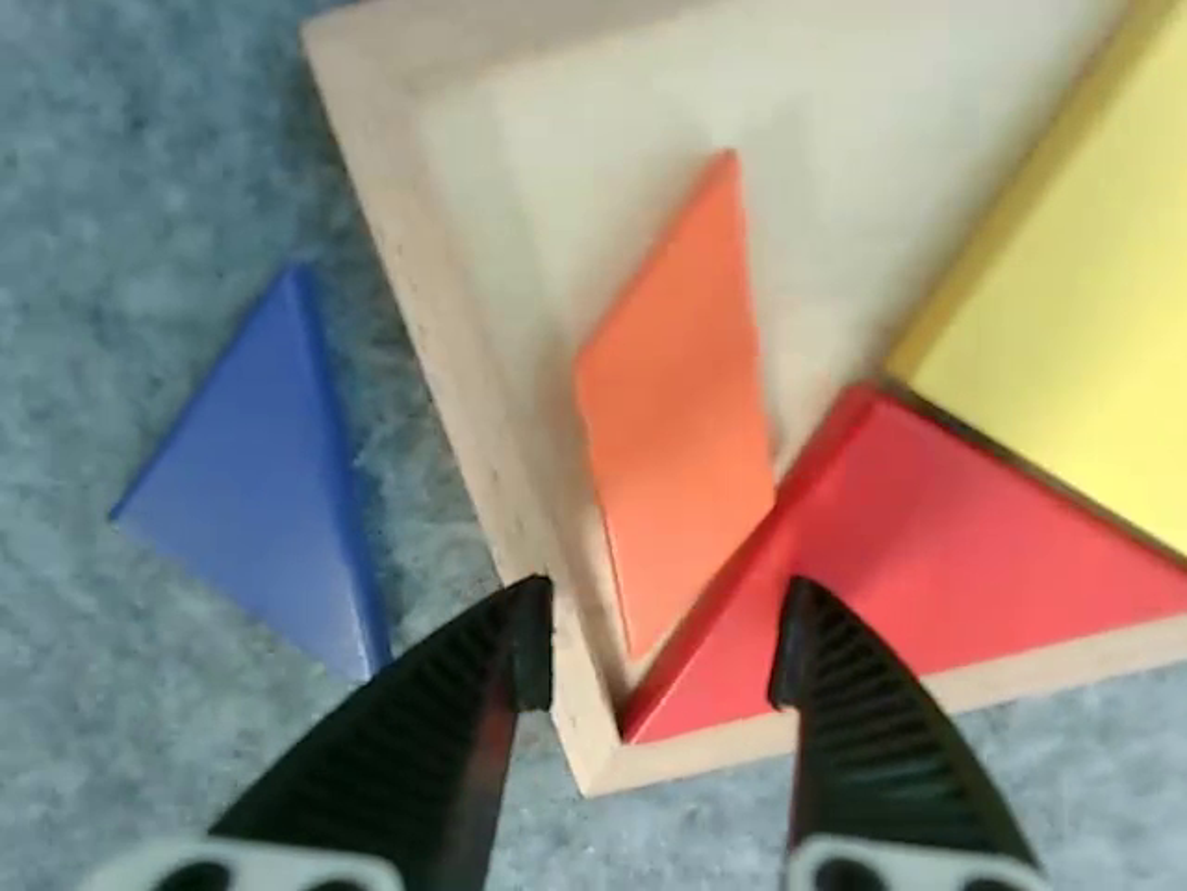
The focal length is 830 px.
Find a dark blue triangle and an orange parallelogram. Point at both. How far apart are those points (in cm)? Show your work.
Dark blue triangle: at (262, 483), depth ≈ 12.0 cm
Orange parallelogram: at (677, 427), depth ≈ 11.9 cm
Offset across the image ≈ 6.0 cm
Depth offset = 12.0 - 11.9 = 0.1 cm
Distance = √(offset across the image² + depth offset²) = √(6.0² + 0.1²) = 6.0 cm
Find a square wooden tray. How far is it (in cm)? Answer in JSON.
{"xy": [429, 355], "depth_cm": 11.3}
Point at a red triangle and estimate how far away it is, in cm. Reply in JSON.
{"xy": [909, 559], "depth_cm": 12.6}
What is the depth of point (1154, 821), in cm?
16.1
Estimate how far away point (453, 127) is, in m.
0.109
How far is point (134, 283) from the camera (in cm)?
11.7
